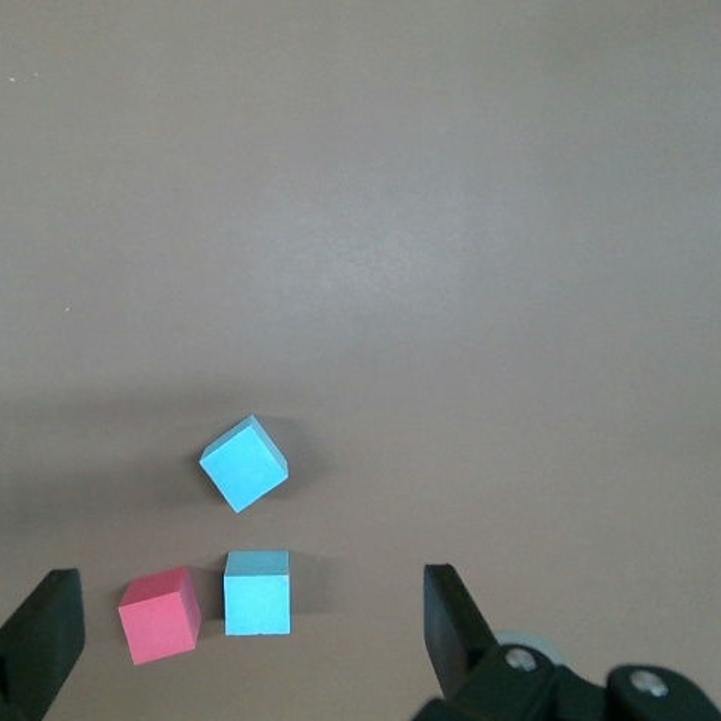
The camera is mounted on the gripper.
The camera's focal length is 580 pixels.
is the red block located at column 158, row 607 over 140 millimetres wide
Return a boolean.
false
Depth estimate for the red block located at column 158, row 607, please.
approximately 542 millimetres
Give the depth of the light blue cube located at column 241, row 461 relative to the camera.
approximately 533 millimetres
